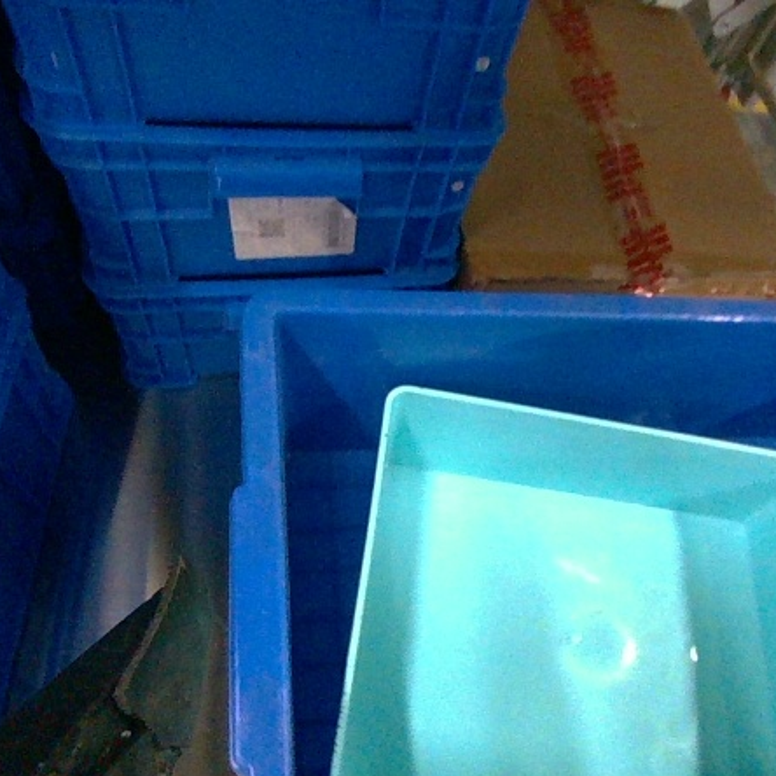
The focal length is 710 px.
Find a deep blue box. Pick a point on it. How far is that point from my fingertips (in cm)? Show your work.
Where the fingertips would meet: pixel (510, 594), depth ~ 10.0 cm
Deep blue box: pixel (154, 62), depth ~ 41.8 cm
Forward = object depth - fingertip depth = 41.8 - 10.0 = 31.8 cm
Right of the fingertips ~ -18.4 cm
Down from the fingertips ~ -24.6 cm
Straight-line distance = sqrt(forward**2 + right**2 + down**2) = sqrt(31.8**2 + (-18.4)**2 + (-24.6)**2) = 44.2 cm
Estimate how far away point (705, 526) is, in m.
0.573
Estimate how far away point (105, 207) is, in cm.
49.7
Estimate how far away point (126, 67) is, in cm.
41.7
